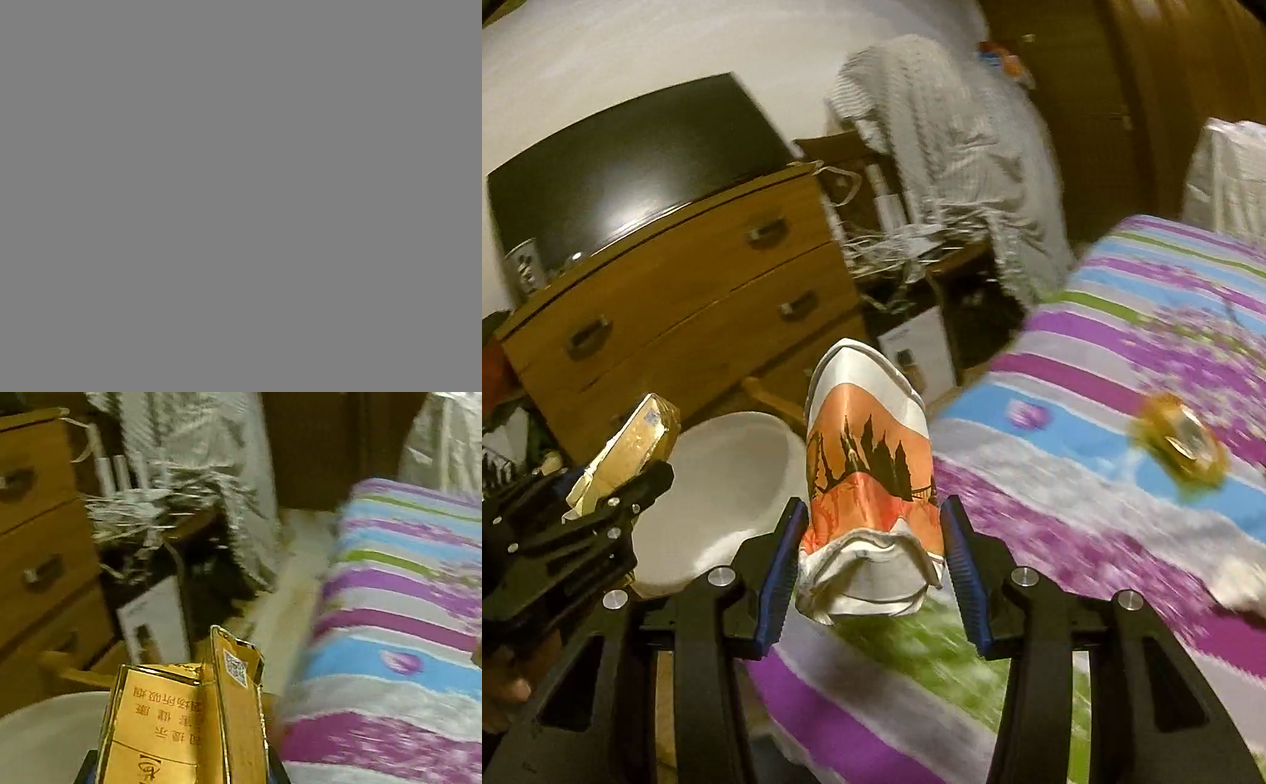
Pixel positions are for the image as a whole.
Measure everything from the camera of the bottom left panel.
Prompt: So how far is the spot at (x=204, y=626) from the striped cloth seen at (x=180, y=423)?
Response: approximately 0.72 metres

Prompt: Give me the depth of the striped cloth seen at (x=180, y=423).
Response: approximately 1.29 metres

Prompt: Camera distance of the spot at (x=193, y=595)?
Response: approximately 1.21 metres

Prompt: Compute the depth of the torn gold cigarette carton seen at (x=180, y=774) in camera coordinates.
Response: approximately 0.09 metres

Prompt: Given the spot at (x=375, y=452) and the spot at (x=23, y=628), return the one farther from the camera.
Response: the spot at (x=375, y=452)

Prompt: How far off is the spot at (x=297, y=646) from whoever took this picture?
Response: approximately 1.31 metres

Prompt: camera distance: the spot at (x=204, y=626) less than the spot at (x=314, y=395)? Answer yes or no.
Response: yes

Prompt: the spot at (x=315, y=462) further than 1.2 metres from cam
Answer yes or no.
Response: yes

